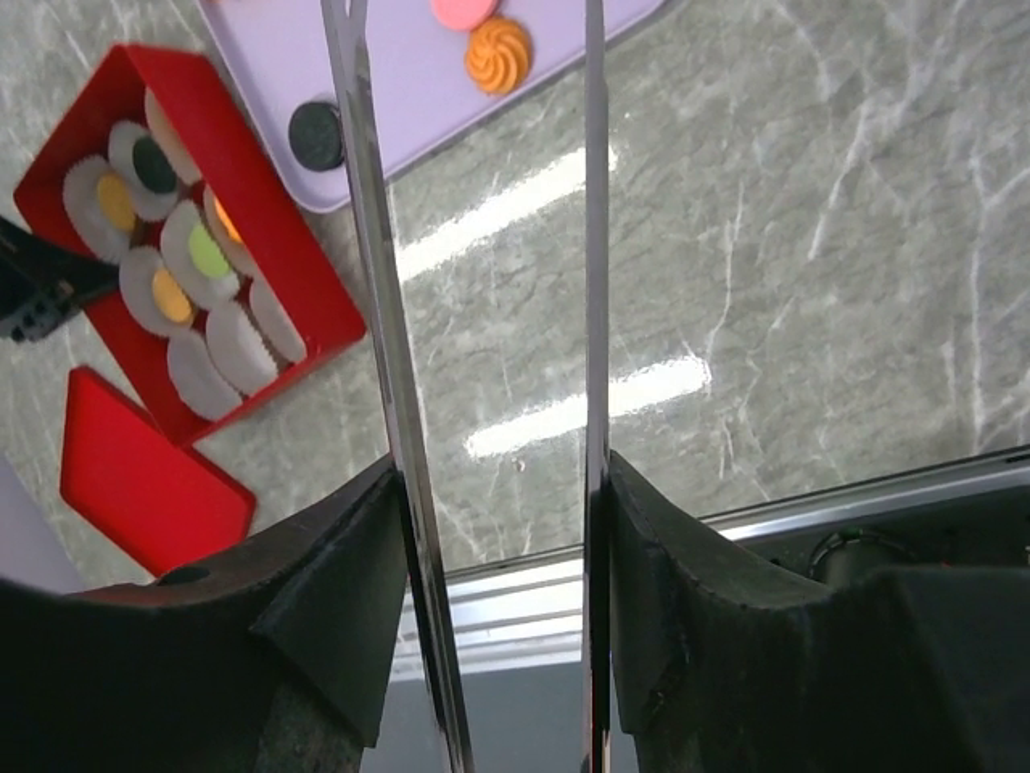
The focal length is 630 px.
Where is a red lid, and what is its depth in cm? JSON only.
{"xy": [169, 508], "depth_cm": 66.5}
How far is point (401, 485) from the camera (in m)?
0.13
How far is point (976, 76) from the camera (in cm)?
30.0
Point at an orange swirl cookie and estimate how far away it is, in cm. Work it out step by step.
Position in the image: (499, 55)
Edge pixels: (465, 55), (530, 55)
Size in the image = 530 − 465 = 65 px
True size ≈ 4.0 cm
Depth = focal length × true size / size in the image = 630 × 4.0 / 65 = 38.8 cm
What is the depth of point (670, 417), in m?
0.42
